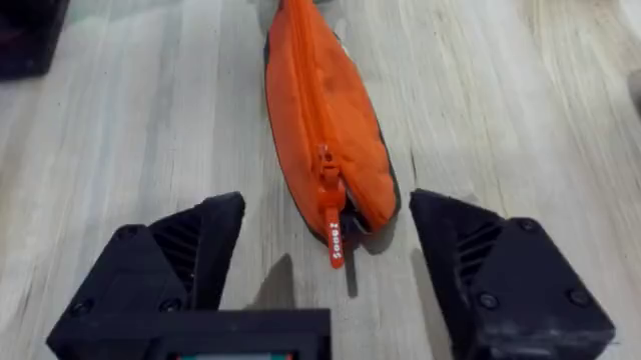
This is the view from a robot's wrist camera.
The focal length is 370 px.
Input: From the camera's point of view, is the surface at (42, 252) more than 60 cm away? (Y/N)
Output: N.
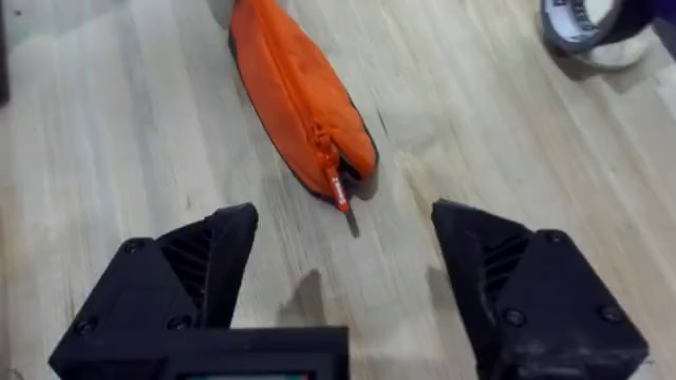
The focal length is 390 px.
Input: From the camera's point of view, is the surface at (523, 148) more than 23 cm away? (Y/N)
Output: Y.
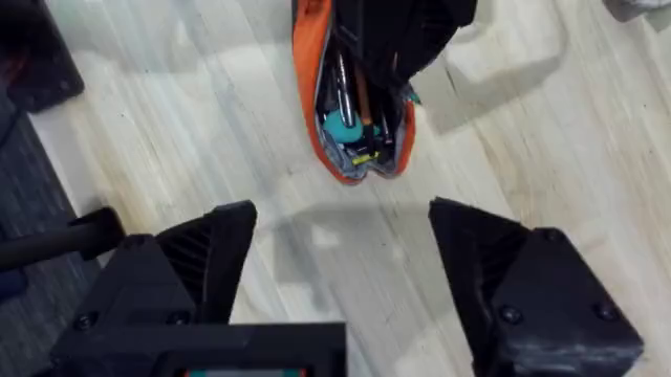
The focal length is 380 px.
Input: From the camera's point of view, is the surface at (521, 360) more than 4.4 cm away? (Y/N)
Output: Y.
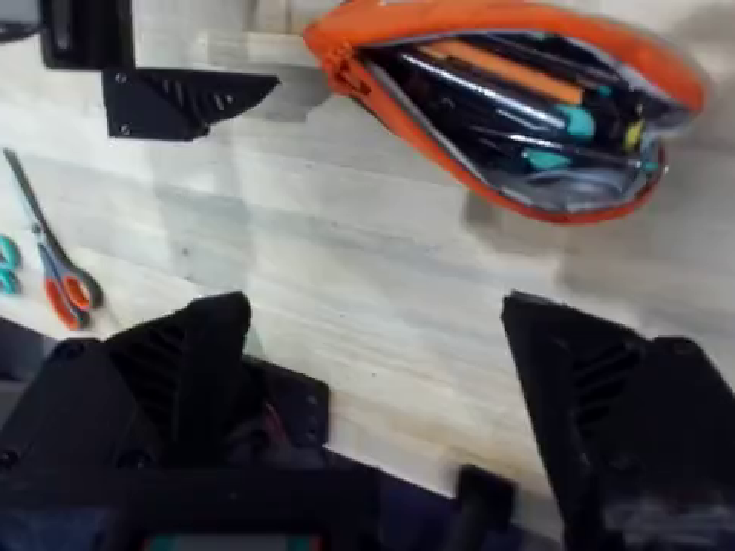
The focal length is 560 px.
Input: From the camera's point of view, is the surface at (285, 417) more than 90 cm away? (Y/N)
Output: N.
